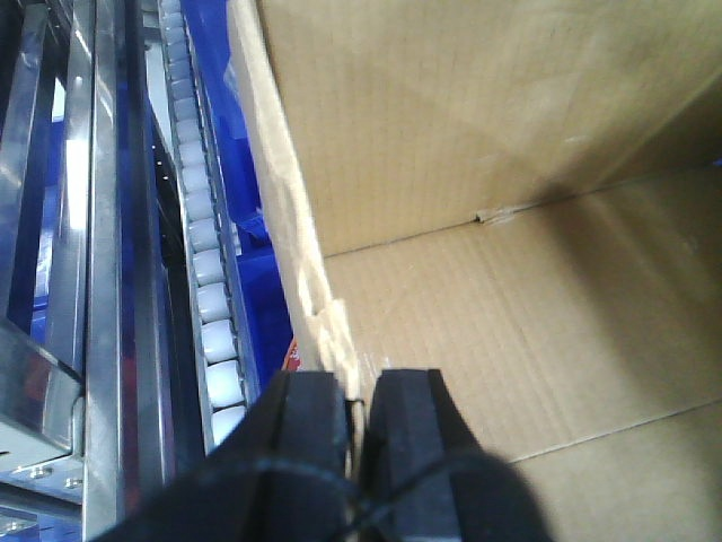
closest to cam between the spot at (x=533, y=461) and the spot at (x=425, y=277)? Tell me briefly.
Answer: The nearer one is the spot at (x=533, y=461).
By how much does the camera's distance to the spot at (x=229, y=272) exceed its distance to the spot at (x=367, y=387)? Report lengths in centimetres. Tell me briefly.
Answer: The spot at (x=229, y=272) is farther by 15.2 centimeters.
Determine whether the spot at (x=679, y=71) is located at a distance greater than 60 centimeters from the camera.
Answer: no
